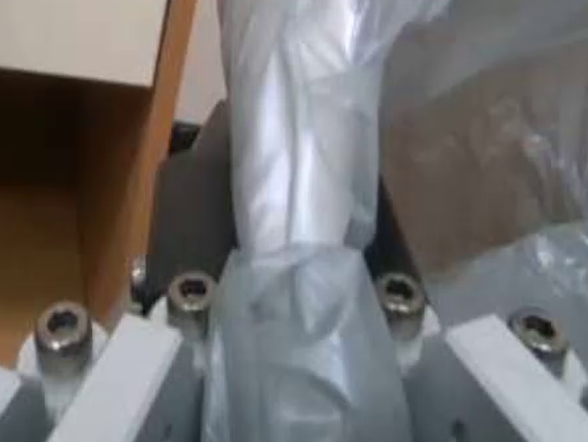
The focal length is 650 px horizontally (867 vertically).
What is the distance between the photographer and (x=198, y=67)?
683 millimetres

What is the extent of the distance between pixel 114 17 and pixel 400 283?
0.690 ft

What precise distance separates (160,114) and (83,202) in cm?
23.1

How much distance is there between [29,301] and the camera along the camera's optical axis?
1.532 feet

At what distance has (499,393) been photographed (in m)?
0.08

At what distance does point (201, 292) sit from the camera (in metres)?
0.10

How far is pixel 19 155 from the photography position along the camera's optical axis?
55.7 cm

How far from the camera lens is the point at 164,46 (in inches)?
11.58

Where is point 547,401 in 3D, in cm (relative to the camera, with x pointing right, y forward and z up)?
(3.0, 8.2, -1.6)

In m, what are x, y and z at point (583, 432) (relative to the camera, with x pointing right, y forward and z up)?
(0.032, 0.079, -0.018)

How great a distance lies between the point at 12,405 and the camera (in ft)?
0.26

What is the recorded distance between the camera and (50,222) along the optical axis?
0.52 metres

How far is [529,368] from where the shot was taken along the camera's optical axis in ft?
0.28

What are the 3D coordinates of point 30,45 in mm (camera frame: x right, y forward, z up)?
(-119, 271, 59)
